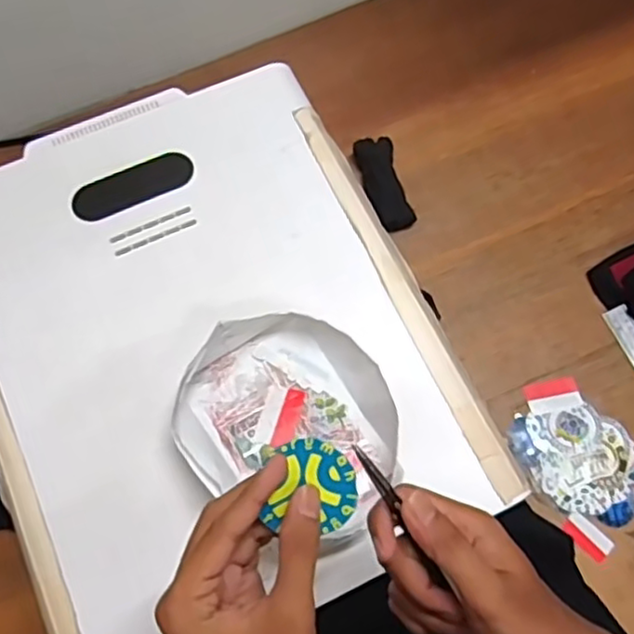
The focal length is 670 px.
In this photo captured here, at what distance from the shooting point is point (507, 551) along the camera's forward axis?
1.212 ft

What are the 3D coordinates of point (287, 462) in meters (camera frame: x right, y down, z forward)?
(-0.016, 0.078, 0.361)

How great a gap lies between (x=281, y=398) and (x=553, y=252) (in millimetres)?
428

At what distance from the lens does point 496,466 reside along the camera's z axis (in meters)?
0.567

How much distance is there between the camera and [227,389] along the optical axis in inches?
22.91

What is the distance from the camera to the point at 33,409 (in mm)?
583

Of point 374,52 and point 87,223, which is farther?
point 374,52

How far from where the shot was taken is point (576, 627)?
1.192 ft

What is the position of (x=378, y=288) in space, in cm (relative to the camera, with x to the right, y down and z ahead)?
(5.7, -2.6, 62.1)

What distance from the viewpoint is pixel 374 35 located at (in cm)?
98.9

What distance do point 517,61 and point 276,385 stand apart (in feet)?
2.154

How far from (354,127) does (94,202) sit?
386 mm

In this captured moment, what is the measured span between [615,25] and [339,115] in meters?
0.419

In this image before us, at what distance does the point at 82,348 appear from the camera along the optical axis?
0.609 metres

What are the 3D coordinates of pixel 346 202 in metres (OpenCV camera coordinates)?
(0.028, -0.112, 0.651)

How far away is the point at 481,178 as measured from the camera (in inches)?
33.87

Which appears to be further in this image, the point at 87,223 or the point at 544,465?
the point at 544,465

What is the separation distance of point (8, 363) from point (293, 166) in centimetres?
32.1

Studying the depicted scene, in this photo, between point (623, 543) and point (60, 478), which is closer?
point (60, 478)

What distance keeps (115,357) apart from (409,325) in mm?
269

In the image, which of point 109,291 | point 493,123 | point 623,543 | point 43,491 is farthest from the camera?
point 493,123

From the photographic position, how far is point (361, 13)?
100.7 centimetres

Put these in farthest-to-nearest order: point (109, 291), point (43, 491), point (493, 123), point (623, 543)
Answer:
point (493, 123) > point (623, 543) > point (109, 291) > point (43, 491)
